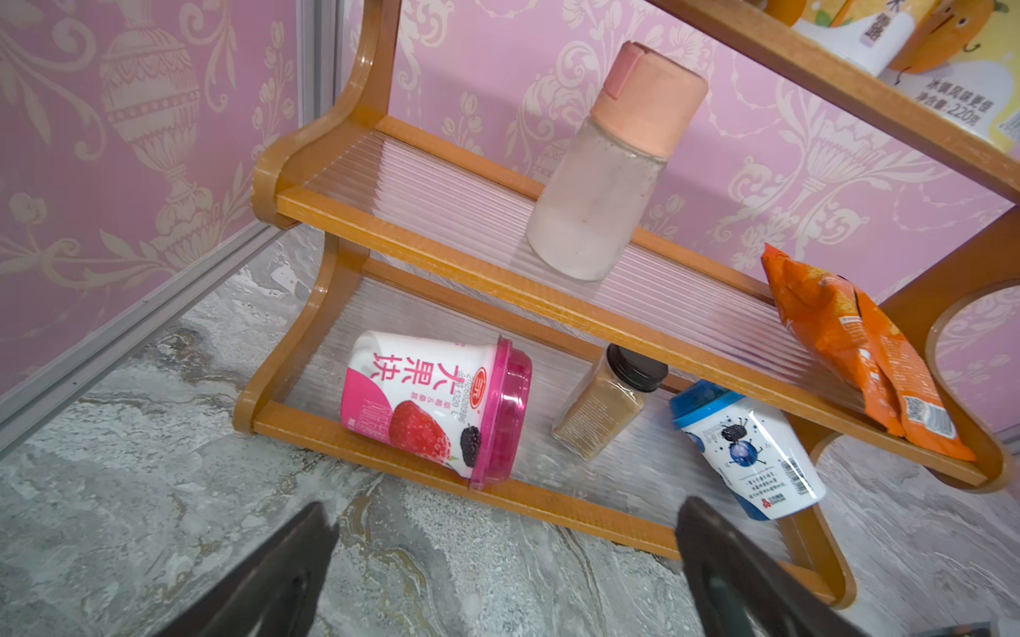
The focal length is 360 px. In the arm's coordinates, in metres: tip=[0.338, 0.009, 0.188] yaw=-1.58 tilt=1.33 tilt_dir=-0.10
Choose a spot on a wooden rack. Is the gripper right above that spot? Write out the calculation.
Wooden rack: pixel (338, 173)
Spot straight below the gripper: (395, 634)
Gap right in the picture ≈ -0.100 m
Gap up in the picture ≈ 0.174 m
Picture right, in the arm's axes = (cos(yaw), sin(yaw)) = (cos(-1.58), sin(-1.58)) = (-0.009, -1.000)
Picture up, in the arm's axes = (-sin(yaw), cos(yaw)) = (1.000, -0.009)
Move = gap right × picture right + gap up × picture up = -0.100 × (-0.009, -1.000) + 0.174 × (1.000, -0.009) = (0.175, 0.098) m
Goal = tip + move = (0.338, 0.009) + (0.175, 0.098) = (0.513, 0.107) m
Distance to move = √(0.175² + 0.098²) = 0.201 m
Lined up (within 0.02 m)? 0.201 ≥ 0.02, so no
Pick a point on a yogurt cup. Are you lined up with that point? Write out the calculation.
Yogurt cup: pixel (433, 396)
Spot straight below the gripper: (395, 634)
Gap right in the picture ≈ -0.012 m (measured parallel to the ground, though from here the point appears right of the landing spot)
Gap up in the picture ≈ 0.094 m
Picture right, in the arm's axes = (cos(yaw), sin(yaw)) = (cos(-1.58), sin(-1.58)) = (-0.009, -1.000)
Picture up, in the arm's axes = (-sin(yaw), cos(yaw)) = (1.000, -0.009)
Move = gap right × picture right + gap up × picture up = -0.012 × (-0.009, -1.000) + 0.094 × (1.000, -0.009) = (0.094, 0.011) m
Goal = tip + move = (0.338, 0.009) + (0.094, 0.011) = (0.432, 0.020) m
Distance to move = √(0.094² + 0.011²) = 0.095 m
Lined up (within 0.02 m)? 0.095 ≥ 0.02, so no
